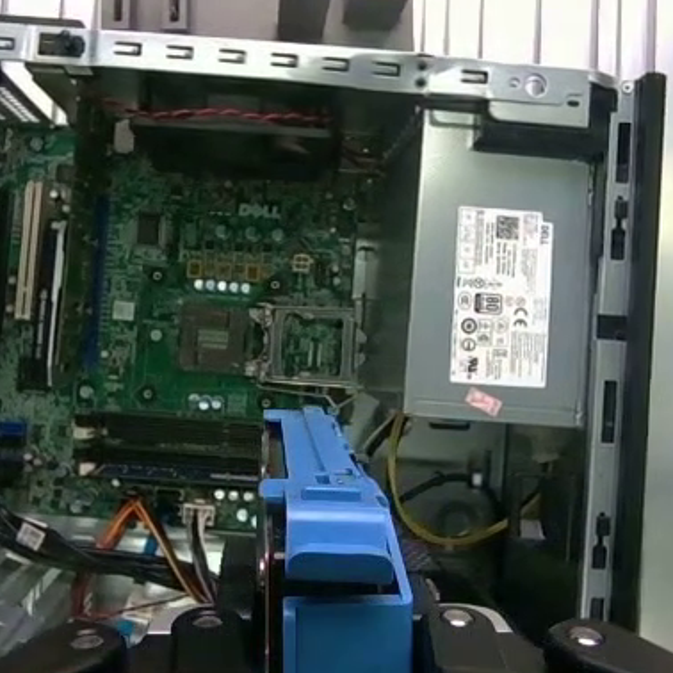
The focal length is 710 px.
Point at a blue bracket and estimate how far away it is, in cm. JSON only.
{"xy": [346, 636], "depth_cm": 11.6}
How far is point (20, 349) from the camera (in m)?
0.44
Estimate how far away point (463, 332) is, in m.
0.31
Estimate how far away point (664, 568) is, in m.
0.47
